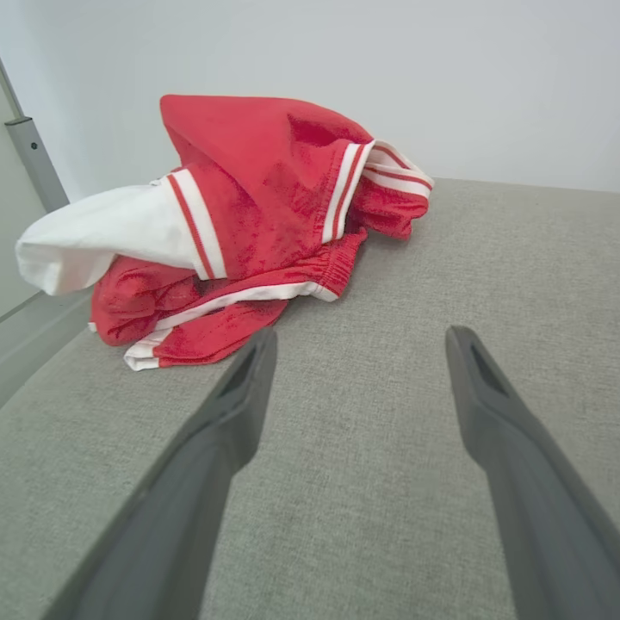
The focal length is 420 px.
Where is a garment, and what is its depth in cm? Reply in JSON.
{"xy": [223, 239], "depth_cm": 23.7}
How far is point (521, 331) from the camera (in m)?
0.249
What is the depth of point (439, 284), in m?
0.289
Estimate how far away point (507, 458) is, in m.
0.073
